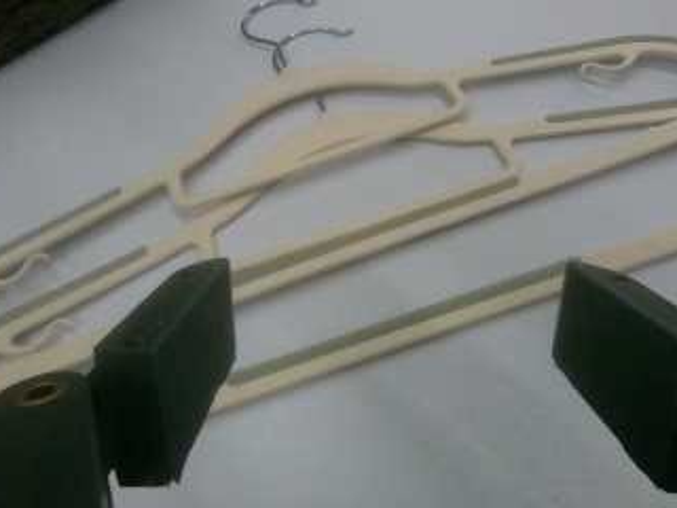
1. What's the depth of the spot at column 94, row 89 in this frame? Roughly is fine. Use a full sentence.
The distance from the camera to the spot at column 94, row 89 is 11 in.
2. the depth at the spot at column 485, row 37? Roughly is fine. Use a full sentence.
The picture puts the spot at column 485, row 37 at a depth of 10 in.
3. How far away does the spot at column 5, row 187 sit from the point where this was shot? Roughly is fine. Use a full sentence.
Relative to the camera, the spot at column 5, row 187 sits at a depth of 10 in.
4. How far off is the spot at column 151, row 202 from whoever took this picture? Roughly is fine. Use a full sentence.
Relative to the camera, the spot at column 151, row 202 sits at a depth of 9 in.
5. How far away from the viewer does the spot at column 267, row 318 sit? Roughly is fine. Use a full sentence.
The spot at column 267, row 318 is at a depth of 8 in.
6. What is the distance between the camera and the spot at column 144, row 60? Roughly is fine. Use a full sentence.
The distance from the camera to the spot at column 144, row 60 is 11 in.
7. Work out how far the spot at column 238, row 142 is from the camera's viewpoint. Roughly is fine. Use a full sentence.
In camera coordinates, the spot at column 238, row 142 has a depth of 10 in.
